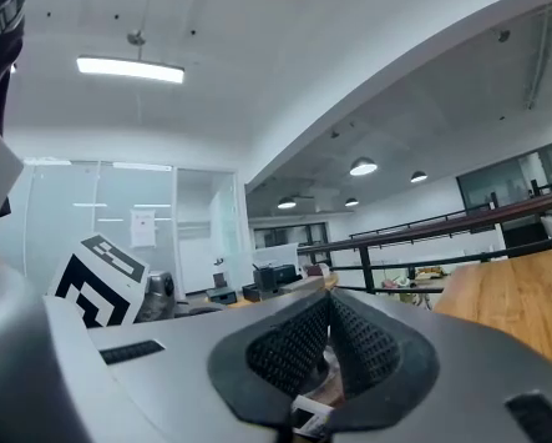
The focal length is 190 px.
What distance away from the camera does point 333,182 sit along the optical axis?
7596 mm

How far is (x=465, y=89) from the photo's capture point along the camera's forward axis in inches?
89.12

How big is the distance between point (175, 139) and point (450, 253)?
946.9cm

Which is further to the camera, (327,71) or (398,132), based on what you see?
(398,132)

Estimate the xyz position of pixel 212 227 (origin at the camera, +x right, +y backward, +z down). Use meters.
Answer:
(-1.233, -3.758, 0.133)

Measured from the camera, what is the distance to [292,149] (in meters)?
2.560

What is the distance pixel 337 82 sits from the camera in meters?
1.582

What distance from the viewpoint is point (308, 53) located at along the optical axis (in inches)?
78.25

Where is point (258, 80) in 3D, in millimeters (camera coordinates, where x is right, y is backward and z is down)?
(-475, -3102, -2666)

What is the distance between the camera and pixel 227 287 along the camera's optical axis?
1.535 metres

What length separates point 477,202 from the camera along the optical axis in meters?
4.283

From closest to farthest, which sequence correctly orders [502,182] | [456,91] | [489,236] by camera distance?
[456,91]
[502,182]
[489,236]

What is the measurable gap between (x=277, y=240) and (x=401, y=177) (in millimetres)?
5848

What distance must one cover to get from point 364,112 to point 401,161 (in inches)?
154.60

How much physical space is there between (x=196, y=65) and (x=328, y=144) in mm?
3867

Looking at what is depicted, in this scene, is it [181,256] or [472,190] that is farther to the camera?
[472,190]

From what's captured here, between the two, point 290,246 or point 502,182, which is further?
point 502,182

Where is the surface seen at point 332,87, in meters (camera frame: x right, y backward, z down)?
(0.542, -1.652, -1.437)

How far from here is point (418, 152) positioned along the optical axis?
217.58 inches

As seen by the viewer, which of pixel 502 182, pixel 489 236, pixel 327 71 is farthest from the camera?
pixel 489 236

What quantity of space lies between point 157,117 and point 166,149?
2.372ft

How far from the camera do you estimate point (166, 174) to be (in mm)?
3234

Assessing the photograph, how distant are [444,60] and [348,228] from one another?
27.254 feet
